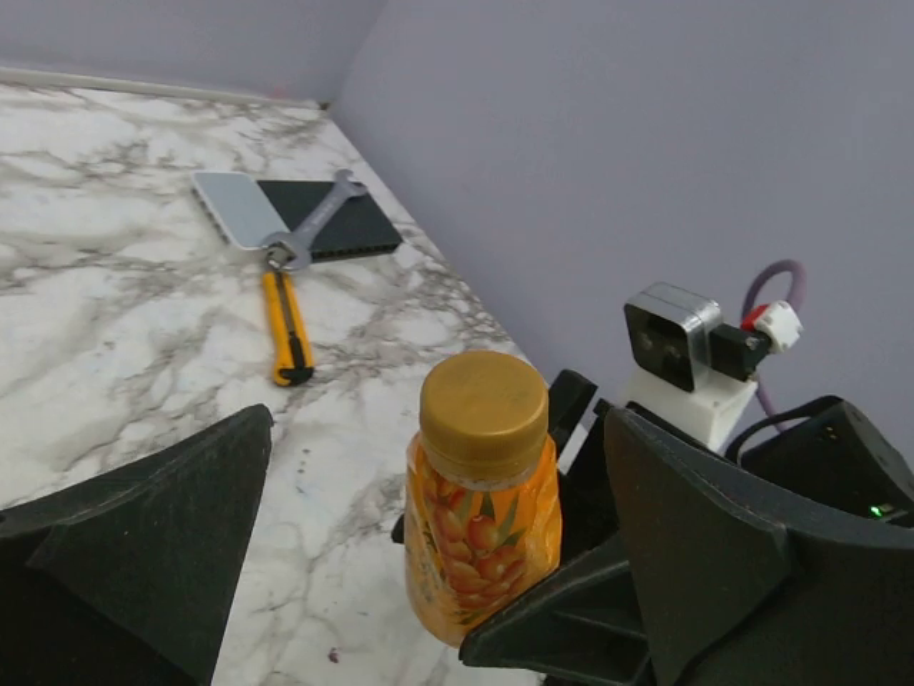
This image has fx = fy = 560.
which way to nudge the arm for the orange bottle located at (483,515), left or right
Right
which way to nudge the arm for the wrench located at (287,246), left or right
Left
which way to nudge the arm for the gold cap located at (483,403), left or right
Right
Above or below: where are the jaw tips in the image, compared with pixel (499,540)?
Above
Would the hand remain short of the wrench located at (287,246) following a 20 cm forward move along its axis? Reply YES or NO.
YES
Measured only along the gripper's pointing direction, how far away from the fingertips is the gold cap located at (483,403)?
14 mm
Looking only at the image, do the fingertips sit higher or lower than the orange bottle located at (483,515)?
Higher
